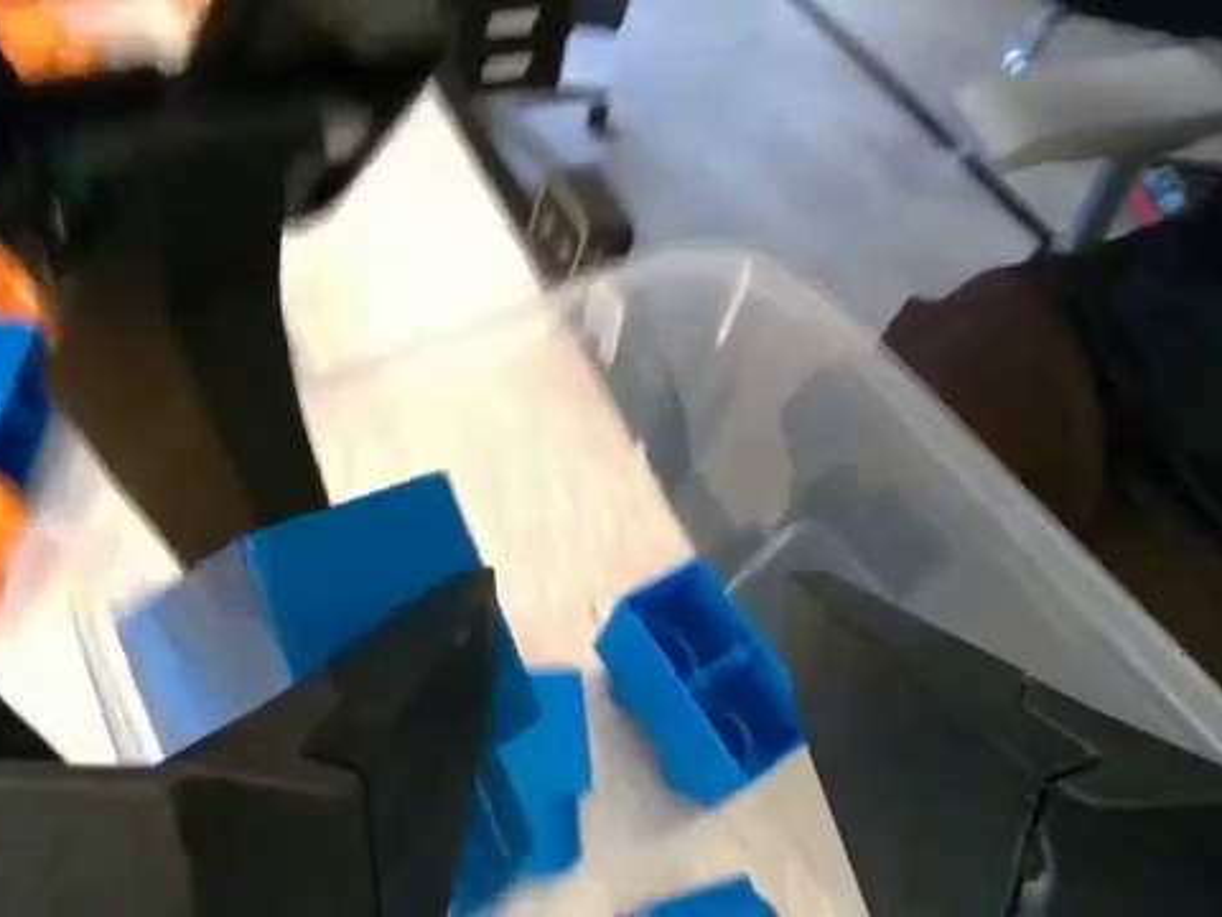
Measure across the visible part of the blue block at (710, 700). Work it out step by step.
Real size: about 6.3 cm
Opposite edges: (641, 589), (758, 778)
Apparent size = sqrt((758 - 641)^2 + (778 - 589)^2) = 222 px
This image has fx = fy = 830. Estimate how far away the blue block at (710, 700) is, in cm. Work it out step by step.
Distance = focal length * real size / apparent size = 830 * 6.3 / 222 = 23.6 cm
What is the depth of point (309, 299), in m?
0.38
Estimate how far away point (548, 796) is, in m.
0.22
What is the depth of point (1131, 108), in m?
0.68
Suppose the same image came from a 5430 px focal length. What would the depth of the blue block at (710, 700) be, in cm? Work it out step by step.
Distance = focal length * real size / apparent size = 5430 * 6.3 / 222 = 154.1 cm
